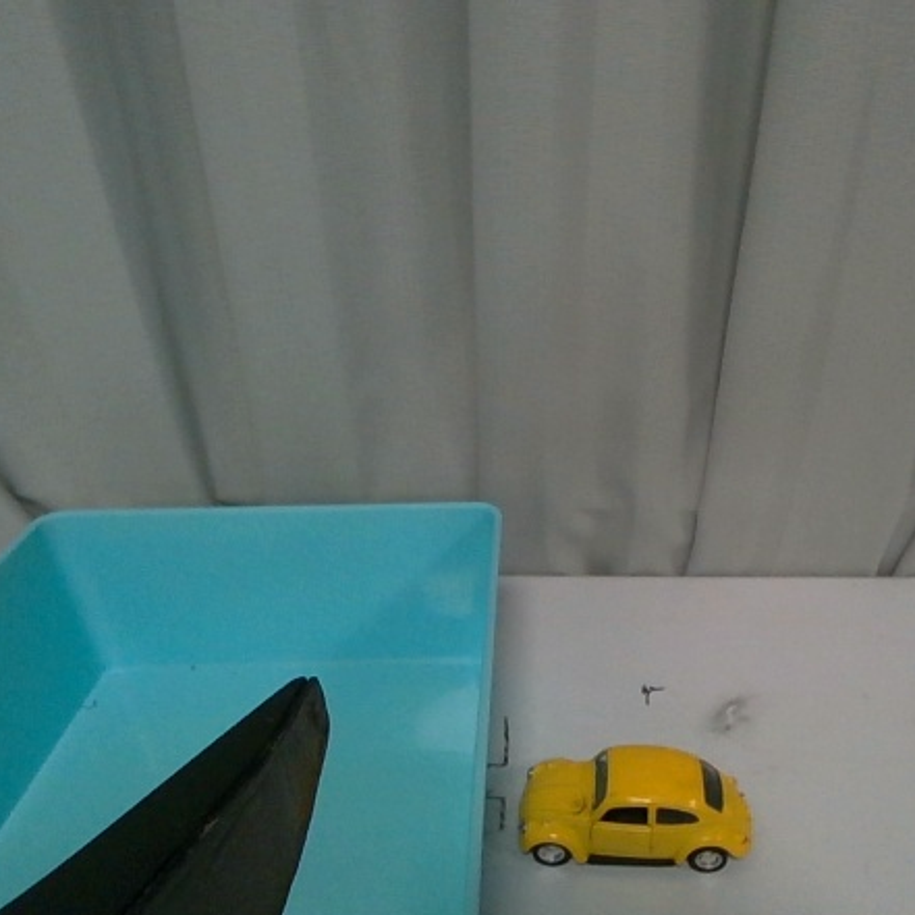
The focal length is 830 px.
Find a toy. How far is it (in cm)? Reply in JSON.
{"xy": [635, 803], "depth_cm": 36.0}
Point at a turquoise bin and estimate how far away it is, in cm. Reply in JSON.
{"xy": [123, 633], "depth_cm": 46.4}
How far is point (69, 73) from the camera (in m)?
0.355
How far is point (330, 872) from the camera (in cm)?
36.2
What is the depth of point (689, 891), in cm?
36.5
